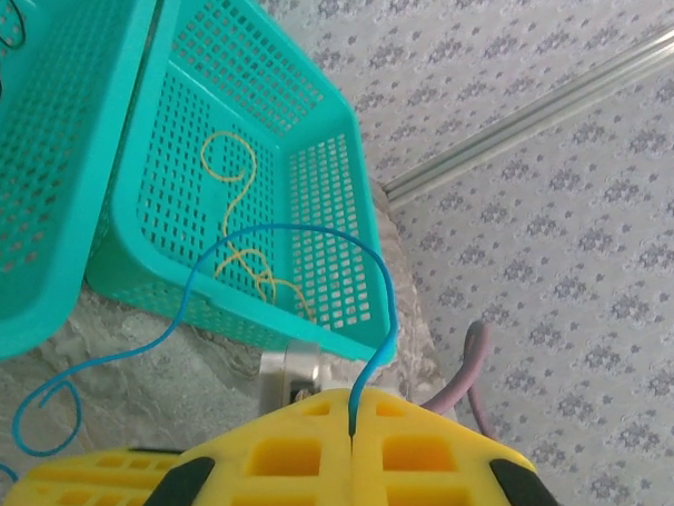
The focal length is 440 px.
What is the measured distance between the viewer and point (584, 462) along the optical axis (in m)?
0.64

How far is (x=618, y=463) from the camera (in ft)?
2.02

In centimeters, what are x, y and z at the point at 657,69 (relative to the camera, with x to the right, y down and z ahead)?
(51.5, -29.5, 68.2)

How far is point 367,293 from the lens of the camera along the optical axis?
0.41 m

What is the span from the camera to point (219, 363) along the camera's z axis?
14.06 inches

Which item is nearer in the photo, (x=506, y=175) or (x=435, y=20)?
(x=435, y=20)

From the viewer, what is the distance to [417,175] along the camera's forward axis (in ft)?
2.86

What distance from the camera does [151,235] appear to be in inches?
13.91

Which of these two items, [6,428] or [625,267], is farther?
[625,267]

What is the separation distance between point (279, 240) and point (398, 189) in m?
0.47

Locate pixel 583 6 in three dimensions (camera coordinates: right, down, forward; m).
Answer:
(0.336, -0.337, 0.580)

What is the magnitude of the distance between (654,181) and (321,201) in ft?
1.75

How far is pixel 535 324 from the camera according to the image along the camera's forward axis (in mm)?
720

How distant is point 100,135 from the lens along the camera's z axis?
0.22 m

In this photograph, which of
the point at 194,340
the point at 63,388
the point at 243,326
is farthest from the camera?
the point at 194,340

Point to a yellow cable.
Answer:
(238, 198)

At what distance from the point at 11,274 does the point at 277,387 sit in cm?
12.8

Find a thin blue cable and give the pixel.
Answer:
[283, 226]

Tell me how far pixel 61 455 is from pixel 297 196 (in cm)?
34.5
